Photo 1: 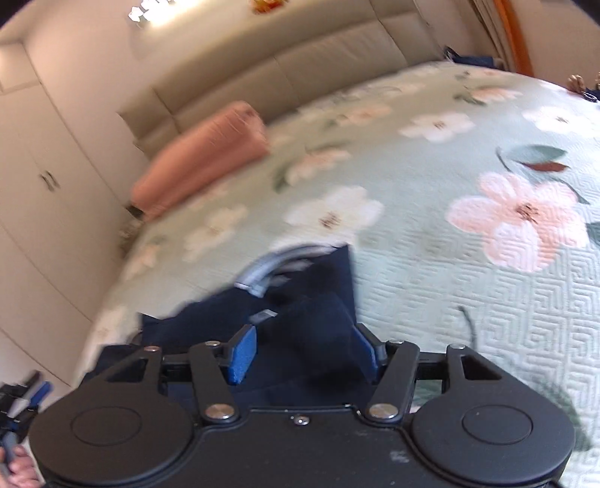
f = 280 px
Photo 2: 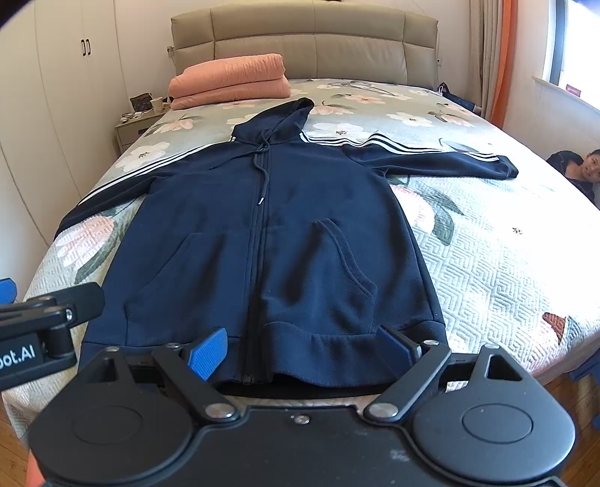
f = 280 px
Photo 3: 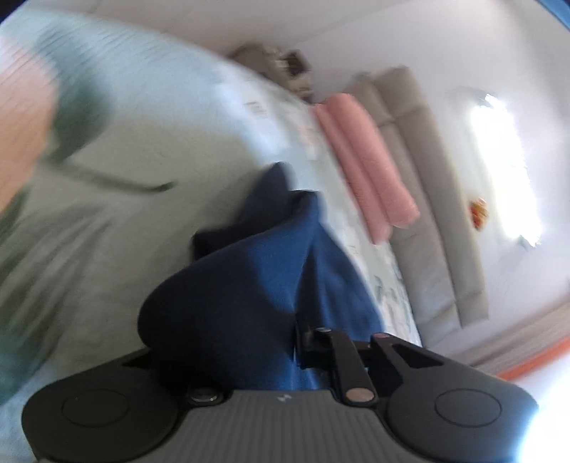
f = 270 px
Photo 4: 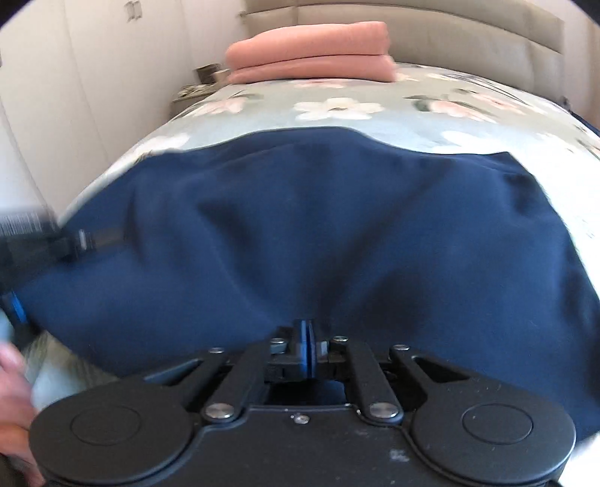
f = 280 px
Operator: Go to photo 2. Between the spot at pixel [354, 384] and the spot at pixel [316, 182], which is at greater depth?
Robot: spot at pixel [316, 182]
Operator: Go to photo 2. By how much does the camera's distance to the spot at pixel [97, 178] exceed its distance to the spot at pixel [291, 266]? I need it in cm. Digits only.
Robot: 98.5
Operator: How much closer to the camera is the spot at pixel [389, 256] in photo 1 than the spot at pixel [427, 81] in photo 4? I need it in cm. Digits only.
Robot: 44.4
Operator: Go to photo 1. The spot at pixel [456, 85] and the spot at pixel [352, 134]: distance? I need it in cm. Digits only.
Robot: 49.8
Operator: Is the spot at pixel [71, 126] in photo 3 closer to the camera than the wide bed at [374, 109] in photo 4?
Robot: yep
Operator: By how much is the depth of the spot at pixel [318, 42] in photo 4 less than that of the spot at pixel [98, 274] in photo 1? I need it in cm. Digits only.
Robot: 64.0
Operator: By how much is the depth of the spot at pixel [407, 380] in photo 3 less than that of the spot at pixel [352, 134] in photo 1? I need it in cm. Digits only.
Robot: 66.0
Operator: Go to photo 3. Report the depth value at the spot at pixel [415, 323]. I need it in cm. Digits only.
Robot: 166.1
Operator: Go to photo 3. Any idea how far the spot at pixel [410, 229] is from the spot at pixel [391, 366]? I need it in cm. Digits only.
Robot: 156.5
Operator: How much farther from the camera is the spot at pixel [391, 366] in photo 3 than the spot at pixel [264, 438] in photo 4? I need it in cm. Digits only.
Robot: 2.3
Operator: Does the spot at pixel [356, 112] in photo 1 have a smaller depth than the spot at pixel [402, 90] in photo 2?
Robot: yep
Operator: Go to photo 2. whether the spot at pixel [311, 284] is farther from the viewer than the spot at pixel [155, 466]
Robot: yep
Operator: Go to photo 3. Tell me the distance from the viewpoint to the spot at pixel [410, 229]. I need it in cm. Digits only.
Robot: 145.1
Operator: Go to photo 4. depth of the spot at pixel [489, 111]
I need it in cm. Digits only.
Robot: 53.3
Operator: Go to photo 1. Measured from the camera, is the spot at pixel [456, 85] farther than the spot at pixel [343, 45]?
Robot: nope
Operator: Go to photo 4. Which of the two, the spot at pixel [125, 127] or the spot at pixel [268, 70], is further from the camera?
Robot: spot at pixel [125, 127]
